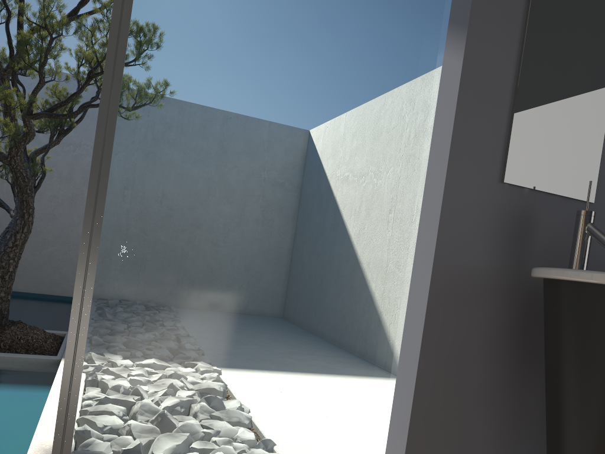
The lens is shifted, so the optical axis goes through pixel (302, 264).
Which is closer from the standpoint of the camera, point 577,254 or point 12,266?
point 577,254

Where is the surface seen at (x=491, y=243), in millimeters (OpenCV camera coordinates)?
(544, -61, 1507)

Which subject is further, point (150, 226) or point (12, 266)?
point (12, 266)

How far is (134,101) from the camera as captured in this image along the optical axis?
126 cm

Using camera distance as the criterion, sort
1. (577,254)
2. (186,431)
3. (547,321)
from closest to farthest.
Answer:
(547,321) → (186,431) → (577,254)

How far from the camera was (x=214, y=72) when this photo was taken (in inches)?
51.9

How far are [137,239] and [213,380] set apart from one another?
413mm

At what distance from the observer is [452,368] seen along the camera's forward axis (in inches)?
58.6

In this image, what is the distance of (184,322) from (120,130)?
0.49 metres

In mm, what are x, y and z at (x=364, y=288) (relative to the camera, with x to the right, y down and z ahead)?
(178, 67, 1504)

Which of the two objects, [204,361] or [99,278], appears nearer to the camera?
[99,278]

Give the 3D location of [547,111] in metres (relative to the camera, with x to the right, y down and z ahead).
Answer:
(0.72, -0.45, 1.53)

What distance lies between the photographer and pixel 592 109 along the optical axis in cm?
159

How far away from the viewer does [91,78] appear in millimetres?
3215

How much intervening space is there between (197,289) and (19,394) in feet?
6.91

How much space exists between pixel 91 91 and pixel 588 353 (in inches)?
267

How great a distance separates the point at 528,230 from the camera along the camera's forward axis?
1.55 m

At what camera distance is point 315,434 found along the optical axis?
1.48 m

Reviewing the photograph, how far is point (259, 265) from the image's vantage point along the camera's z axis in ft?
4.56

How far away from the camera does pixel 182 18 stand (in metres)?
1.28

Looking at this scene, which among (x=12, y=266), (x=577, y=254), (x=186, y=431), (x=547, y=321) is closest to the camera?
(x=547, y=321)

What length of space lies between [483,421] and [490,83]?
3.19 feet

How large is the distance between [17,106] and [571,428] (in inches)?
129
